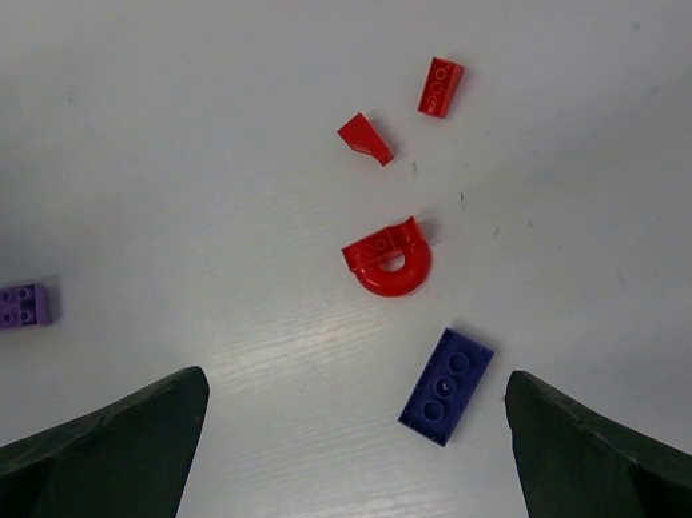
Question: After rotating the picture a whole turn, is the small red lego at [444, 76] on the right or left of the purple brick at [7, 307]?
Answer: Right.

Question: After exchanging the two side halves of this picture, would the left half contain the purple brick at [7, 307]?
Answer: No.

